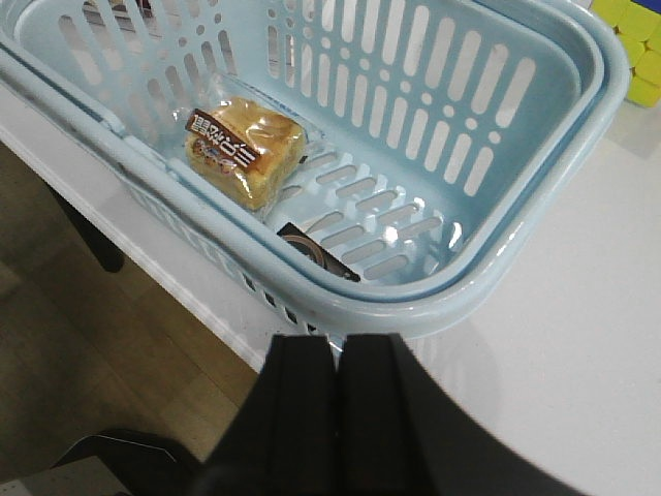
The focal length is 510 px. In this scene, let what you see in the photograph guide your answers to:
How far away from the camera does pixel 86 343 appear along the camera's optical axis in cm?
123.0

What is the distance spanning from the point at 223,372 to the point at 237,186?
0.905m

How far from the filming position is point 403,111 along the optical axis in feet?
1.297

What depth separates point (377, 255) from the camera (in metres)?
0.403

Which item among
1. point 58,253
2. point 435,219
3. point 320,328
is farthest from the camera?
point 58,253

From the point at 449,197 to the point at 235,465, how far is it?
0.372 metres

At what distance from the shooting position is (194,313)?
382 mm

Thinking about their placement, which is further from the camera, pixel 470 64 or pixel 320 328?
pixel 470 64

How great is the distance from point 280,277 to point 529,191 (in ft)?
0.369

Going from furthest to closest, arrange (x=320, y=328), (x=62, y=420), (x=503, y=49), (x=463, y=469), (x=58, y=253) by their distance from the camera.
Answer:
(x=58, y=253) → (x=62, y=420) → (x=503, y=49) → (x=320, y=328) → (x=463, y=469)

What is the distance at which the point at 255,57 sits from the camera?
0.460 m

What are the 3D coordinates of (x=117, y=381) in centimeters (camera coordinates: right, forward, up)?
(-48.5, 118.4, -33.7)

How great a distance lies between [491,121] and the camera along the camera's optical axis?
1.136ft

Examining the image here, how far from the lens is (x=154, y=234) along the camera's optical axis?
412 mm

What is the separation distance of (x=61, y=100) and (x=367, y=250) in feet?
0.785

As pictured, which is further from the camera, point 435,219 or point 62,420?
point 62,420

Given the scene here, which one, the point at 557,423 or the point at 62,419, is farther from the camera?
the point at 62,419

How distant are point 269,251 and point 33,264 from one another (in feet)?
4.462

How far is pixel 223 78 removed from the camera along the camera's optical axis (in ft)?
1.496

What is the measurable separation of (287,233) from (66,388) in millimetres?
1036

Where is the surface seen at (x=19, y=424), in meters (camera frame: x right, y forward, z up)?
(-0.680, 1.131, -0.415)

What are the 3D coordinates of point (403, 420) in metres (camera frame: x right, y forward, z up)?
(0.012, 0.083, -0.030)

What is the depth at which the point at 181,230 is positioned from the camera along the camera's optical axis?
392mm
